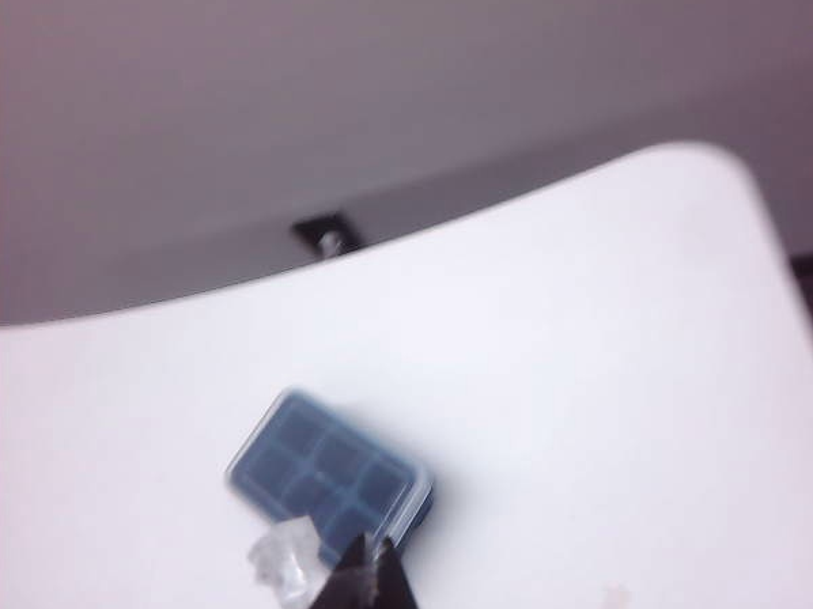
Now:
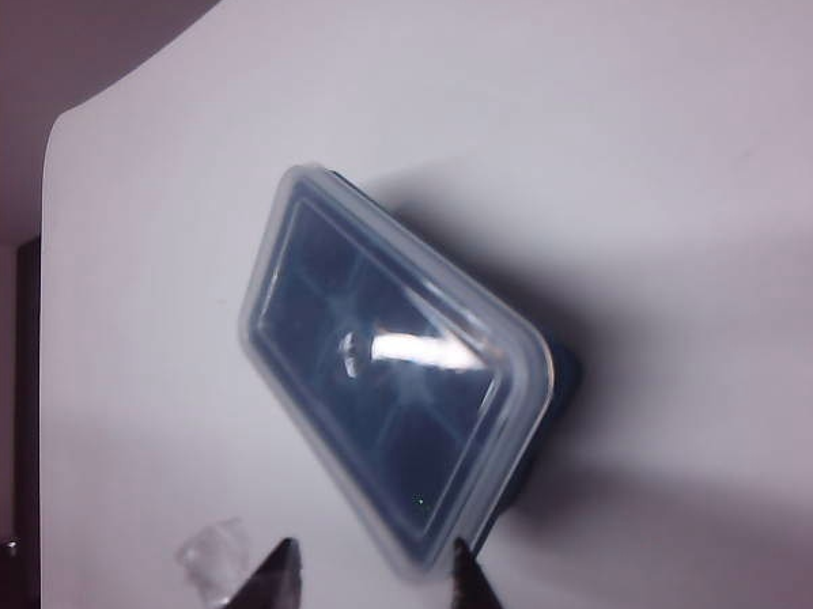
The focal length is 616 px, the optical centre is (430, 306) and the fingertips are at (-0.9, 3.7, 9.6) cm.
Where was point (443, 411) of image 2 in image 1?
[370, 507]
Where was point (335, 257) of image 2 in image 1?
[302, 436]
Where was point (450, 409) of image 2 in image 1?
[375, 505]
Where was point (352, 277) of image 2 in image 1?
[317, 445]
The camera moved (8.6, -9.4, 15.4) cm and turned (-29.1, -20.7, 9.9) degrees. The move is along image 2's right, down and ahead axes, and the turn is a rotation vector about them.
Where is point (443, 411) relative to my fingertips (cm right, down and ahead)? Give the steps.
Same point in image 1: (370, 507)
Lens distortion: small
Without the rotation = (370, 507) rotated by (29.1, 20.7, -9.9) degrees = (607, 173)
Parallax in y = 173 - 411 = -238 px
Pixels from centre = 173 - 306 = -133 px
Depth = (focal length * move down - pixels from centre * move ahead) / parallax = (616 * (-9.4) - (-133) * 15.4) / (-238) = (-5790.4 - (-2048.2)) / (-238) = -3742.2 / (-238) = 15.7 cm
Right of the camera = (x - centre x) * depth / focal length = (443 - 430) * 15.7 / 616 = 0.3 cm
Down from the camera = (y - centre y) * depth / focal length = (411 - 306) * 15.7 / 616 = 2.7 cm
From the fingertips = (right, down, depth) - fingertips = (0.3, 2.7, 15.7) - (-0.9, 3.7, 9.6) = (1.2, -1.0, 6.1) cm
If I closed now, would that point be between the fingertips? no
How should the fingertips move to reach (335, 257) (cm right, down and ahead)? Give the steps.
Same point in image 1: (302, 436)
Lens distortion: small
Without the rotation = (302, 436) rotated by (29.1, 20.7, -9.9) degrees = (527, 114)
Parallax in x = 527 - 335 = 192 px
Pixels from centre = 527 - 430 = 97 px
Depth = (focal length * move right - pixels from centre * move ahead) / parallax = (616 * 8.6 - 97 * 15.4) / 192 = (5297.6 - 1493.8) / 192 = 3803.8 / 192 = 19.8 cm
Right of the camera = (x - centre x) * depth / focal length = (335 - 430) * 19.8 / 616 = -3.1 cm
Down from the camera = (y - centre y) * depth / focal length = (257 - 306) * 19.8 / 616 = -1.6 cm
From the fingertips = (right, down, depth) - fingertips = (-3.1, -1.6, 19.8) - (-0.9, 3.7, 9.6) = (-2.2, -5.3, 10.2) cm
If I closed now, would that point be between the fingertips? no
